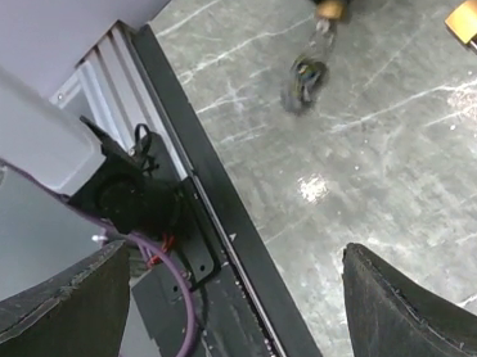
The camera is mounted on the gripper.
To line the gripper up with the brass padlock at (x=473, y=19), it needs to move 7 in to the right.
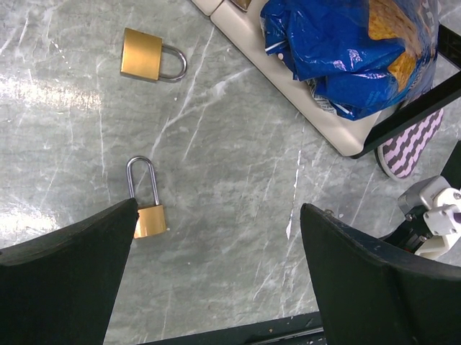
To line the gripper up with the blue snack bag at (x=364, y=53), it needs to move 4 in to the right.
